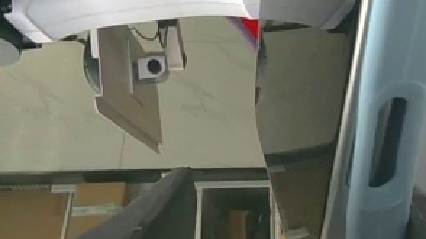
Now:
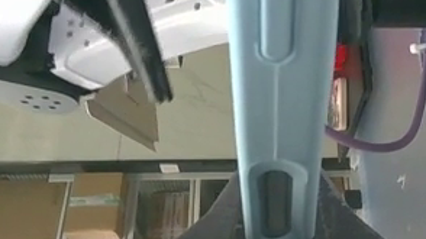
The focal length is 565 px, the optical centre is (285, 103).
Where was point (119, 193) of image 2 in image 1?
[121, 202]
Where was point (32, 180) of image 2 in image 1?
[34, 190]
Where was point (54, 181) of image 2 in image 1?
[56, 191]
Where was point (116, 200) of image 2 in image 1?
[118, 209]
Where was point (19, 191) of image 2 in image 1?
[21, 202]
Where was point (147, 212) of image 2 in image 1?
hidden
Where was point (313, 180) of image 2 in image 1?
moved
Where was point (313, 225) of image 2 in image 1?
on the gripper
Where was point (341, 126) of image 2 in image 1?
hidden
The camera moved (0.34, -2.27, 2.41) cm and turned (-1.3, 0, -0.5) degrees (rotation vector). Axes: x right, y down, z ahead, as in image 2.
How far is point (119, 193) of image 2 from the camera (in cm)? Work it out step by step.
Match in image 1: (121, 202)
Lens distortion: small
Without the rotation = (121, 202) rotated by (1.3, 0, 0.5) degrees = (121, 187)
Shift in y = 187 − 193 = -6 px, too small to triangulate
Estimated depth ≈ 274.4 cm
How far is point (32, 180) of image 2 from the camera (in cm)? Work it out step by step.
Match in image 1: (34, 190)
Lens distortion: small
Without the rotation = (34, 190) rotated by (1.3, 0, 0.5) degrees = (34, 175)
Shift in y = 175 − 180 = -5 px, too small to triangulate
Estimated depth ≈ 285.8 cm
